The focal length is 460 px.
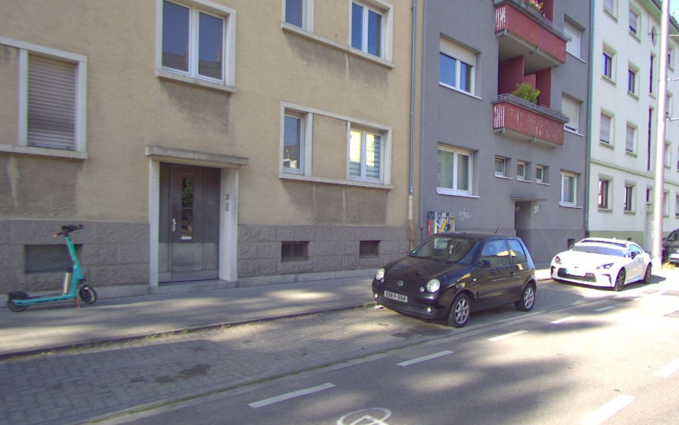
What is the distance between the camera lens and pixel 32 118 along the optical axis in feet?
23.6

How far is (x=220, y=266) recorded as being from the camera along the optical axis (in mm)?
9428

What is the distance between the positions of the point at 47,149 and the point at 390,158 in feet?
26.1

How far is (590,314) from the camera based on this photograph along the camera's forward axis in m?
8.53

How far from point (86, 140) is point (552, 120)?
1590cm

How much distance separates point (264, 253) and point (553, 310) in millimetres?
5949

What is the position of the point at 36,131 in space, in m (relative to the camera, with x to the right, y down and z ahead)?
(-4.78, -1.22, 7.21)

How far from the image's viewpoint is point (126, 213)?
312 inches

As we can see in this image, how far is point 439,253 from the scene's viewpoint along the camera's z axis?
827 centimetres

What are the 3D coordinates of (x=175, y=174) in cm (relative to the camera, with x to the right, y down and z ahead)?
(-317, -70, 888)

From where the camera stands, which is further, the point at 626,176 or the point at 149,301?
the point at 626,176

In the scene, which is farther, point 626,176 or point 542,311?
point 626,176

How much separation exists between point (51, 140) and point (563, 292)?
11.1 meters

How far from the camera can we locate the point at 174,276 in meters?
8.84

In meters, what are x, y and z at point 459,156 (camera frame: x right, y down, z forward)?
(3.89, -1.75, 14.99)

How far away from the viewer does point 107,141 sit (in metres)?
7.73

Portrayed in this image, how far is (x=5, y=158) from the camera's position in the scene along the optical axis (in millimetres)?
6790

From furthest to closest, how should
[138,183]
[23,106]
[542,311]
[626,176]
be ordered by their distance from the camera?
1. [626,176]
2. [542,311]
3. [138,183]
4. [23,106]

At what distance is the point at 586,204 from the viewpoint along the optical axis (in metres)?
20.8

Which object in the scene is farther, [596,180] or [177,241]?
[596,180]

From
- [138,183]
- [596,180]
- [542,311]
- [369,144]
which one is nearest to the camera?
[138,183]

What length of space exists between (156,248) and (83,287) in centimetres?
145

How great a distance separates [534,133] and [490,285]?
11.0 meters
